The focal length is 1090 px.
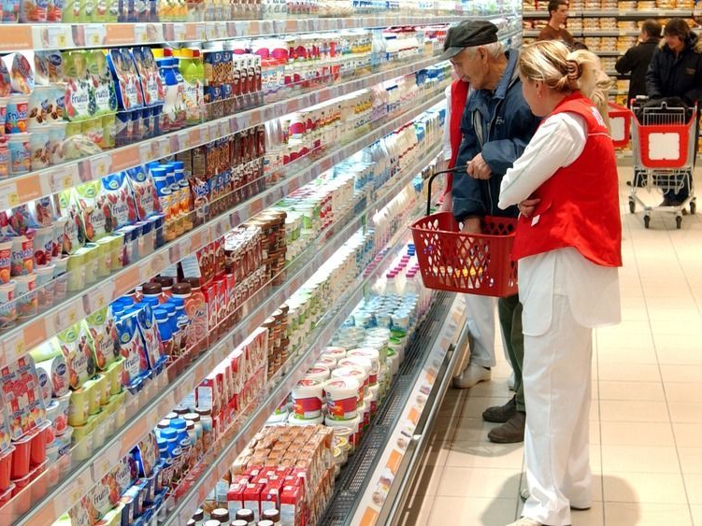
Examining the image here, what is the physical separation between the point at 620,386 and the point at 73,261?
4056 millimetres

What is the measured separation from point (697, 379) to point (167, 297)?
12.5 feet

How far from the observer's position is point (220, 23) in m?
2.73

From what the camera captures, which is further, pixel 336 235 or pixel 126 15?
pixel 336 235

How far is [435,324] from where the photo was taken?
565 centimetres

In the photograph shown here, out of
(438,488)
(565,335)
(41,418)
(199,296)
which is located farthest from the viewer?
(438,488)

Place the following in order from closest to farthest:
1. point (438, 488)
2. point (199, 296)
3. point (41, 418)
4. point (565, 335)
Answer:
point (41, 418) < point (199, 296) < point (565, 335) < point (438, 488)

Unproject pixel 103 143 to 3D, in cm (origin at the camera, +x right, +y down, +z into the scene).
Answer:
(-51, -25, 224)

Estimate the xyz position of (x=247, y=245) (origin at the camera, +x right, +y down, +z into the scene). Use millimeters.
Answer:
(-298, -51, 3116)

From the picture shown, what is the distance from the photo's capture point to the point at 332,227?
4.14 m

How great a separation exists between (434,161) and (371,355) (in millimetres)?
2866

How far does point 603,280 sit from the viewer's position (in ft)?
12.2

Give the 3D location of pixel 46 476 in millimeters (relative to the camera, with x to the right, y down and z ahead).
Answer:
(-541, 380, 1924)

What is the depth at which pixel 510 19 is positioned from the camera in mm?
10501

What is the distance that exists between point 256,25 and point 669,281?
17.8 ft

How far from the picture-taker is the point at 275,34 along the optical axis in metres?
3.17

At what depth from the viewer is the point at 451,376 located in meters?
5.33

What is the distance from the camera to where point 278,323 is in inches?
136

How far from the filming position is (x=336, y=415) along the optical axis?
12.8 feet

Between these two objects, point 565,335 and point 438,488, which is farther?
point 438,488

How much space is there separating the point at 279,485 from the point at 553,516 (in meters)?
1.27

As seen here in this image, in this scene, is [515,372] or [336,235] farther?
[515,372]

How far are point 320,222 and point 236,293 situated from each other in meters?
1.04
